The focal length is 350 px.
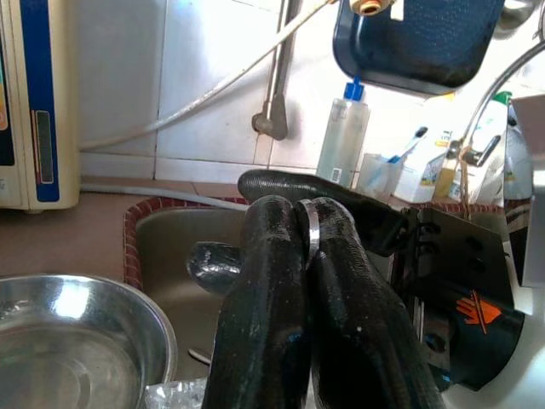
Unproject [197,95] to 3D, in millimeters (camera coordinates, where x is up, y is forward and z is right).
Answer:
(162, 506, -116)

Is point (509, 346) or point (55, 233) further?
point (55, 233)

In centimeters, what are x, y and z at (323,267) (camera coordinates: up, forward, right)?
(-1.3, 7.0, 1.0)

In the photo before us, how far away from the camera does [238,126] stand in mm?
549

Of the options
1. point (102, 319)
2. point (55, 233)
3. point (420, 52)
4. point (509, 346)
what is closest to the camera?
point (509, 346)

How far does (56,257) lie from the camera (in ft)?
0.995

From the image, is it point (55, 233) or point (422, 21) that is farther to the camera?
point (422, 21)

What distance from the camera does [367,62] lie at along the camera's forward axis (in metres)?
0.561

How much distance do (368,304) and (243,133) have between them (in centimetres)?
51.9

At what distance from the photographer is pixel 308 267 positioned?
0.074 m

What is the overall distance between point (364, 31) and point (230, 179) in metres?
0.318

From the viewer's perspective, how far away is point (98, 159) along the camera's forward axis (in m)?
0.482

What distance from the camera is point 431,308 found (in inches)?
4.43

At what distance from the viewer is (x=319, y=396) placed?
6.6 cm

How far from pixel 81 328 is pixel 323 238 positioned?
0.228 metres

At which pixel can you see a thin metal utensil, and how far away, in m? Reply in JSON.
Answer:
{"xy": [313, 235], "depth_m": 0.077}

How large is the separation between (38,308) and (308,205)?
0.757 ft

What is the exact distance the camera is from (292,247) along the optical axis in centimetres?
7.2
